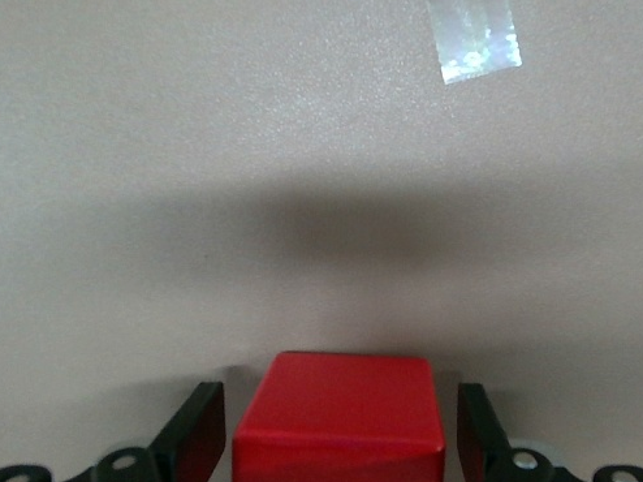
(1) Are the gripper fingertips closer than 10 cm to the red block at (337,440)?
Solution: yes
